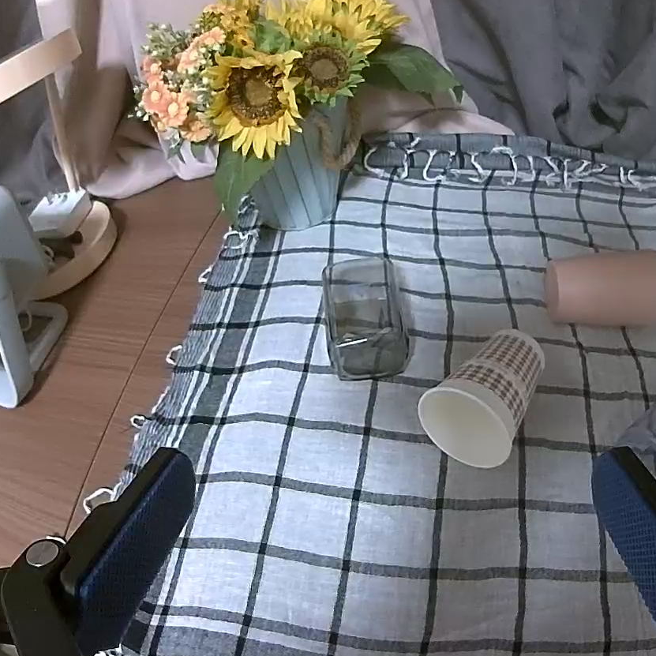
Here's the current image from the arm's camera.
If the image were wrongly displayed as its mirror image, which way would one look from the tan cup @ (606, 288) to find the patterned paper cup @ (470, 417), left or right?
Answer: Right
If the arm picks up objects in order from the left of the image to the right, which does it grab first, the tan cup @ (606, 288) or the patterned paper cup @ (470, 417)?
Answer: The patterned paper cup
Zoomed in at the bottom of this image and scrolling up, which of the tan cup @ (606, 288) or the patterned paper cup @ (470, 417) comes into view first?
Answer: The patterned paper cup
